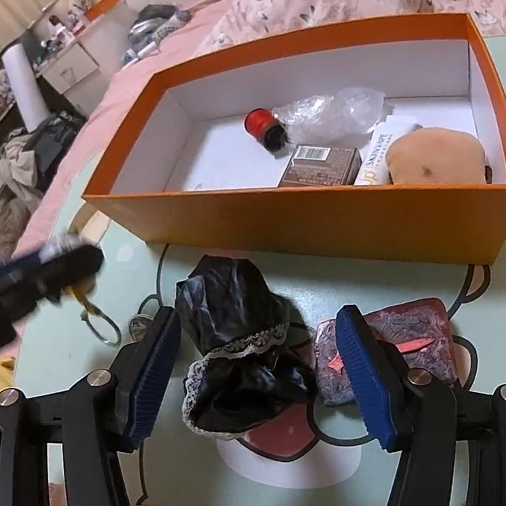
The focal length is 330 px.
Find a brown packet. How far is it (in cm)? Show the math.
Location: (319, 166)
Edge pixels: (287, 166), (360, 166)
Size in the image = 360 - 287 = 73 px
True size: about 4.4 cm
Distance from the camera = focal length * true size / size in the image = 330 * 4.4 / 73 = 19.9 cm
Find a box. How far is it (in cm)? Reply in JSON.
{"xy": [310, 216], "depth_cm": 14.2}
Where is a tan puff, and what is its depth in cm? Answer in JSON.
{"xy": [439, 156], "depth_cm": 14.6}
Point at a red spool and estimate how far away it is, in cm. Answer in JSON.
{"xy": [266, 125], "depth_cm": 22.0}
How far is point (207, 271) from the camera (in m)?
0.15
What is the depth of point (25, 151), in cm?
138.7
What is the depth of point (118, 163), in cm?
22.3
